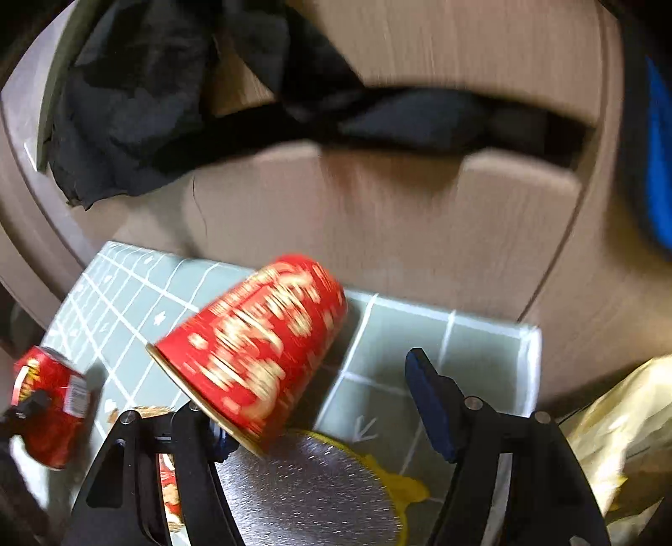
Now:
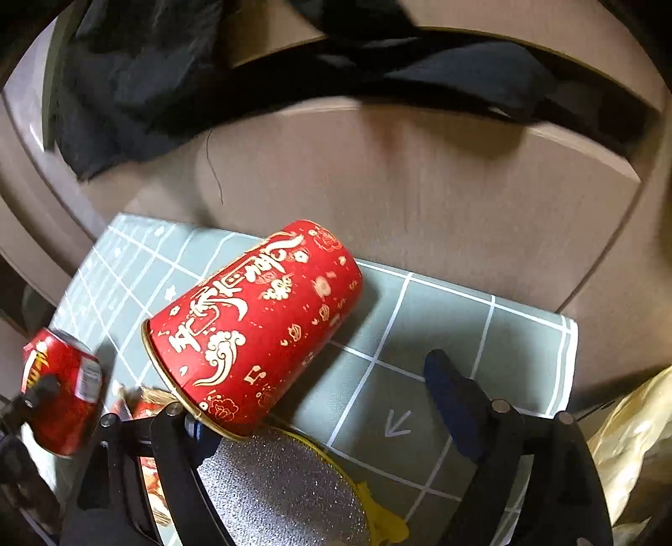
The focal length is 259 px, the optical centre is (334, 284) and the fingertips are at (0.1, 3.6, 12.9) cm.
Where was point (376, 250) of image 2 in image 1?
[341, 274]
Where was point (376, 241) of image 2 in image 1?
[341, 266]
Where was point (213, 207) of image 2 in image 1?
[199, 239]
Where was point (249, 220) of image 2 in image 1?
[231, 251]
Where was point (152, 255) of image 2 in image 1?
[141, 282]
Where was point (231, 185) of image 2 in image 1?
[214, 219]
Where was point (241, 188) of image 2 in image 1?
[223, 223]
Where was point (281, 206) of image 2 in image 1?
[258, 238]
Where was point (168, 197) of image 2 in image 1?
[156, 228]
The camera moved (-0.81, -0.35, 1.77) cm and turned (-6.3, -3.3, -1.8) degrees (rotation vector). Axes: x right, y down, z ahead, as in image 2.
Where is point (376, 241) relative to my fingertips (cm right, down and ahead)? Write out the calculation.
In image 1: (341, 266)
Lens distortion: small
Corrected for the turn = (341, 266) rotated by (6.3, 3.3, 1.8) degrees = (357, 237)
Shift in x = 357 - 376 = -19 px
Pixels from centre = 357 - 334 = 23 px
Depth = (focal length · move right - pixels from centre · move ahead) / shift = (259 · (-0.81) - 23 · 1.77) / (-19) = (-209.79 - 40.71) / (-19) = -250.5 / (-19) = 13.2 cm
Right of the camera = (x - centre x) · depth / focal length = (376 - 334) · 13.2 / 259 = 2.1 cm
Down from the camera = (y - centre y) · depth / focal length = (241 - 284) · 13.2 / 259 = -2.2 cm
From the fingertips = (right, down, depth) - fingertips = (2.1, -2.2, 13.2) - (0.1, 3.6, 12.9) = (2.0, -5.8, 0.3) cm
Between the fingers? no
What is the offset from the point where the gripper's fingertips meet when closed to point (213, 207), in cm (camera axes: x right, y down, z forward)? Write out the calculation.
In image 1: (199, 239)
Lens distortion: too large to triangulate
Depth by eye ≈ 18.9 cm
Right of the camera ≈ -9.9 cm
Down from the camera ≈ -6.3 cm
From the fingertips = (right, down, depth) - fingertips = (-9.9, -6.3, 18.9) - (0.1, 3.6, 12.9) = (-10.0, -9.9, 6.0) cm
Between the fingers? no
